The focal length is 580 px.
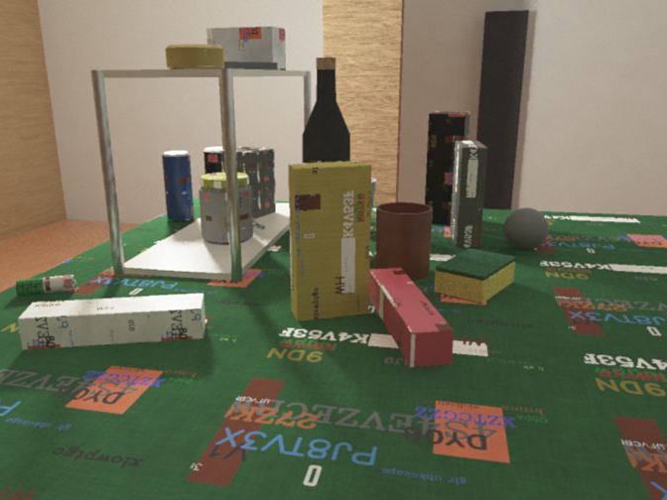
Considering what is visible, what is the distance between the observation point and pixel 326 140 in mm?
878

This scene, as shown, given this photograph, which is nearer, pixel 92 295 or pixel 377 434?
pixel 377 434

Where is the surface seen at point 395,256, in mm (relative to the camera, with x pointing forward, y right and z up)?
(806, 85, -9)

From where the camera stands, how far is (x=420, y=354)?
57.0 centimetres

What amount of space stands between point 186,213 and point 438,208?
48.9cm

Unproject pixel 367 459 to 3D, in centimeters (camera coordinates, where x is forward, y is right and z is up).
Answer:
(43.5, 2.5, -15.7)

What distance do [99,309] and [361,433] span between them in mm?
324

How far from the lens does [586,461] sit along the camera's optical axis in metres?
0.44

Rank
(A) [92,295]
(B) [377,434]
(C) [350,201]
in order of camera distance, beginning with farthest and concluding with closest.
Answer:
1. (A) [92,295]
2. (C) [350,201]
3. (B) [377,434]

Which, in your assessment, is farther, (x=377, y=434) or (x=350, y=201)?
(x=350, y=201)

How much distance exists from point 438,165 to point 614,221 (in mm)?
366

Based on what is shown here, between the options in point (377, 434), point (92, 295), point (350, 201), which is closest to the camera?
point (377, 434)

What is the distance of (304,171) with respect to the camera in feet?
2.07

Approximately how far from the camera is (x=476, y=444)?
0.45m

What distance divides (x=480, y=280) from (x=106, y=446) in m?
0.47

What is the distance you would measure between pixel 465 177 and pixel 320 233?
37.2cm

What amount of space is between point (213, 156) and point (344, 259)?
679 mm

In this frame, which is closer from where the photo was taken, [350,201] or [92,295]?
[350,201]

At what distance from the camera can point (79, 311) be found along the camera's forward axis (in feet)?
2.01

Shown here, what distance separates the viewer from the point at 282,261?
899mm

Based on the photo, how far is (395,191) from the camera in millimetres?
2468

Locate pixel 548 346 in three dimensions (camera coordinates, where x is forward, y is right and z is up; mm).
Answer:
(619, 226, -102)

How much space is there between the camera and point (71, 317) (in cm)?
60.3
